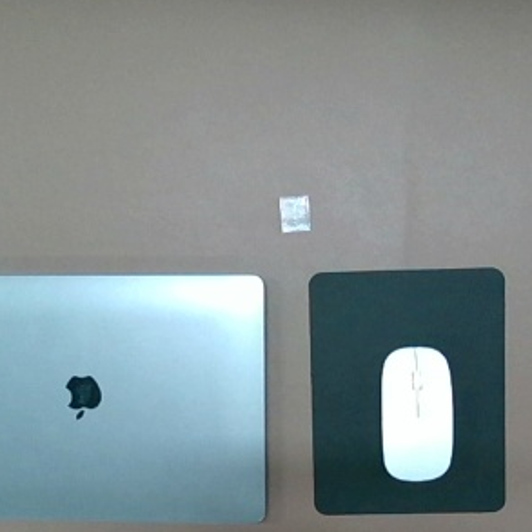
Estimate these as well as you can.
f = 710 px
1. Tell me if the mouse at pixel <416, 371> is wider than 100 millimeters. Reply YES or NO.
NO.
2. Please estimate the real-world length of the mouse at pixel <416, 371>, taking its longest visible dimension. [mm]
115
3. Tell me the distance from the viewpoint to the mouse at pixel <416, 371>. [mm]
594
